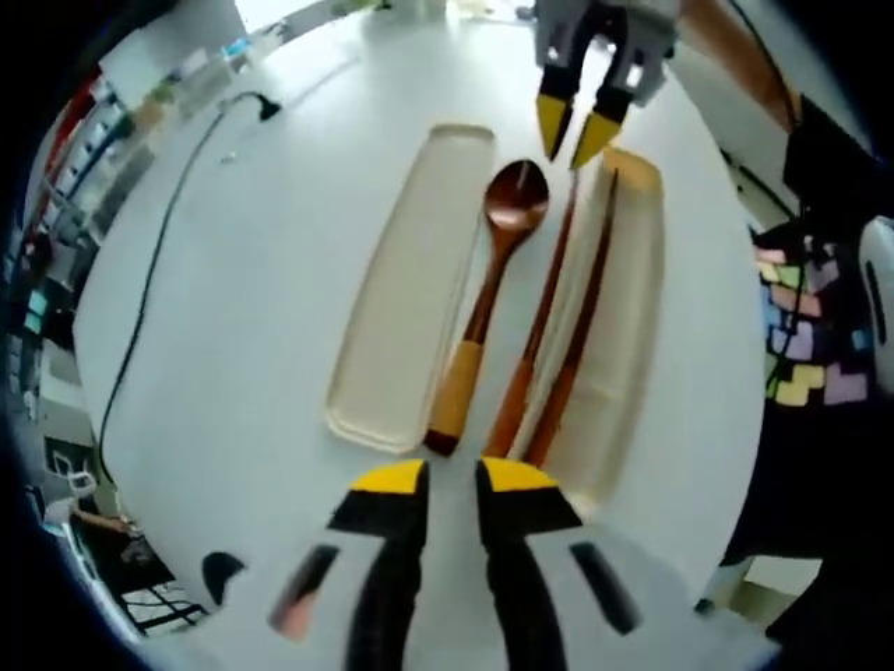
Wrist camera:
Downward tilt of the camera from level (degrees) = 72 degrees
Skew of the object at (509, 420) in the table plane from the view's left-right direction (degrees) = 68 degrees
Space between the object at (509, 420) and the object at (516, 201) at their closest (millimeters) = 11 mm
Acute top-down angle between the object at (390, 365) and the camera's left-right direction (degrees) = 77 degrees
